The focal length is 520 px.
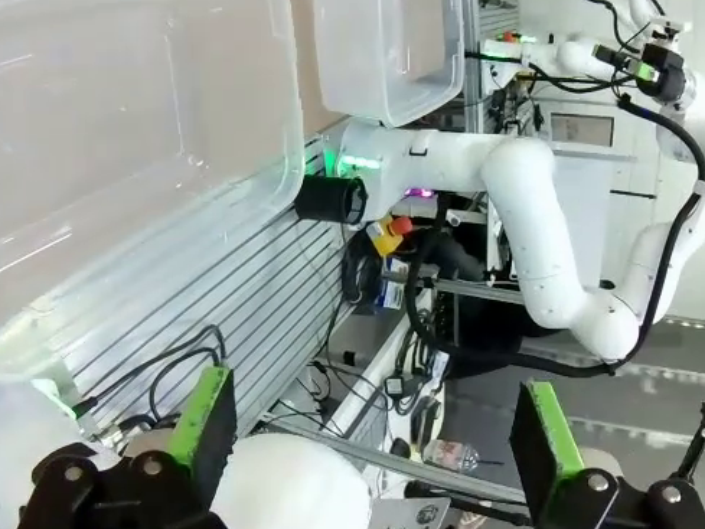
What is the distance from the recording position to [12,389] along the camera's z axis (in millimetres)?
410

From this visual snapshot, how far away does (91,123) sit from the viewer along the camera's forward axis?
0.367 meters

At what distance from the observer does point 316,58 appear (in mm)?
633

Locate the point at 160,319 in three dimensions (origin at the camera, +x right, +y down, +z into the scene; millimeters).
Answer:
(-256, 74, 663)

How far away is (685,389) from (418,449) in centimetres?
253.9

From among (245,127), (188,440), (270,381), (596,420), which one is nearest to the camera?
(188,440)

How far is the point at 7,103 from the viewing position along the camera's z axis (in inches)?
11.72

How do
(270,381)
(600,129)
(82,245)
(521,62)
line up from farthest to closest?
(600,129) → (521,62) → (270,381) → (82,245)

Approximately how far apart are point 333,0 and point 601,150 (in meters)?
1.524

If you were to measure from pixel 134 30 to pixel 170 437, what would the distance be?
0.389 metres

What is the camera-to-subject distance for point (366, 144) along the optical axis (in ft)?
3.136

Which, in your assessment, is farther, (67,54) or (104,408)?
(104,408)

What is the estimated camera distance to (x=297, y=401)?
1012mm

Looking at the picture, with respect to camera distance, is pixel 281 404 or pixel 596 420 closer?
pixel 281 404

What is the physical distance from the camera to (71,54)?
1.100 ft

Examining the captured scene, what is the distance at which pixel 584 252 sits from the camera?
204.4cm

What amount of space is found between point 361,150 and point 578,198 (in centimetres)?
133.5

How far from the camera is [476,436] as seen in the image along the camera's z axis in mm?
3100

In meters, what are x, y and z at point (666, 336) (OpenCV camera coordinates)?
(2.229, 0.518, 3.219)

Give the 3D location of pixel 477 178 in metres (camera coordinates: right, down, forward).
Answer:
(0.226, -0.155, 0.912)

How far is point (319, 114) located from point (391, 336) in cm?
61.4

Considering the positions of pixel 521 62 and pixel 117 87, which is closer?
pixel 117 87

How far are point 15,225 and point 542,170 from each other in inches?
30.02
